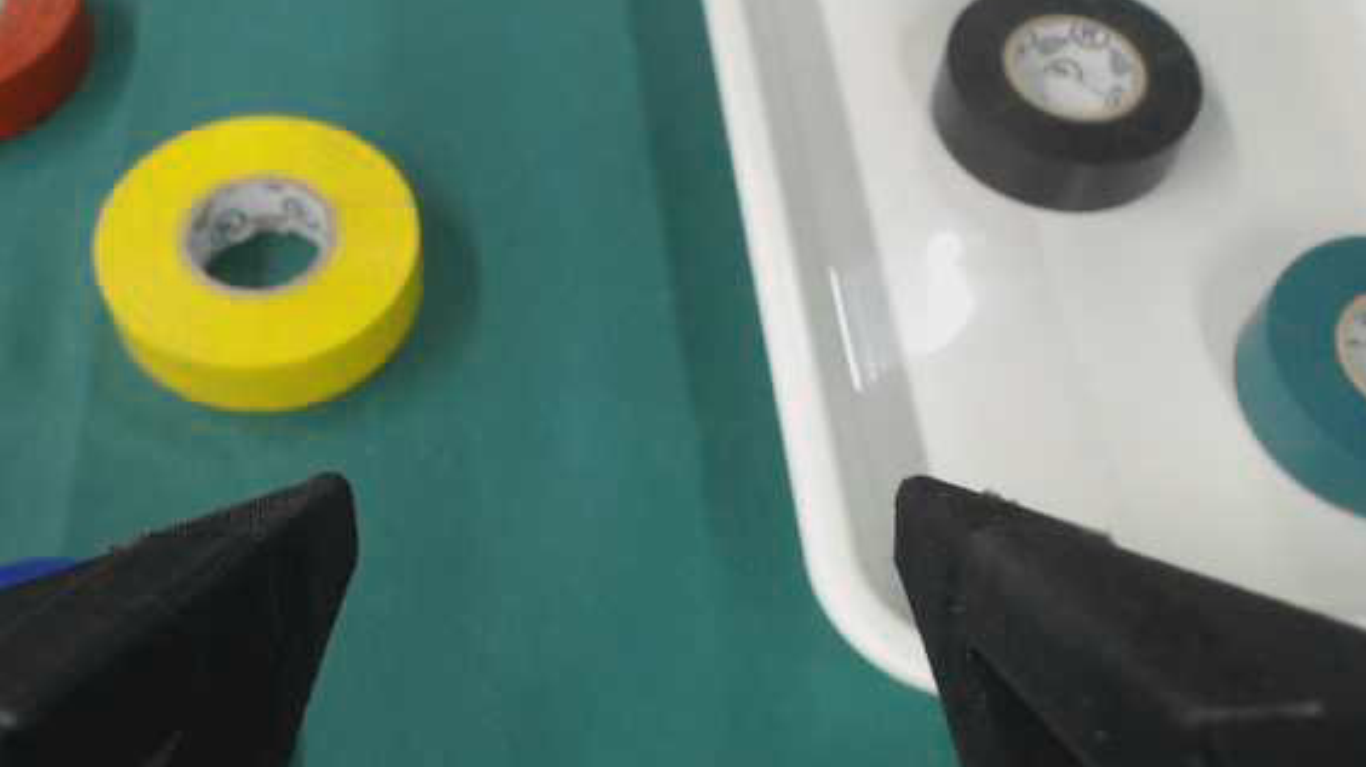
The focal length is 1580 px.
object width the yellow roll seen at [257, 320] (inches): 2.9
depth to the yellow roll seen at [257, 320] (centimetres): 35.1
